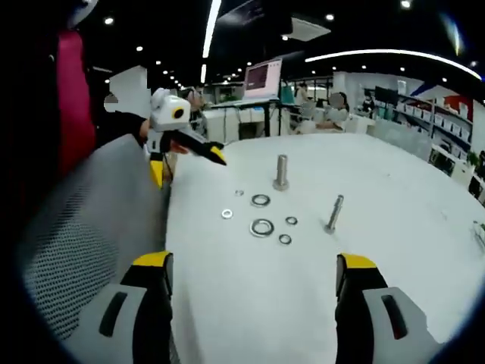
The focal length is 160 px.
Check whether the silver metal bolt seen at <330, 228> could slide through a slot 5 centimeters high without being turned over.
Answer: No
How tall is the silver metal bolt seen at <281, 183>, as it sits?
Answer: 7.4 centimeters
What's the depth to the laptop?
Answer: 77.9 centimeters
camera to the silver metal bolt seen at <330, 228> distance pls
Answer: 20.5 centimeters
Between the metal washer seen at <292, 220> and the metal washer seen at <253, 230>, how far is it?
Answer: 6.8 centimeters
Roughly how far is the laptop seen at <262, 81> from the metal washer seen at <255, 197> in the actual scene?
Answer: 77.5 centimeters
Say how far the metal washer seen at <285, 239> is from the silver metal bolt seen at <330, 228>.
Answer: 6.8 centimeters
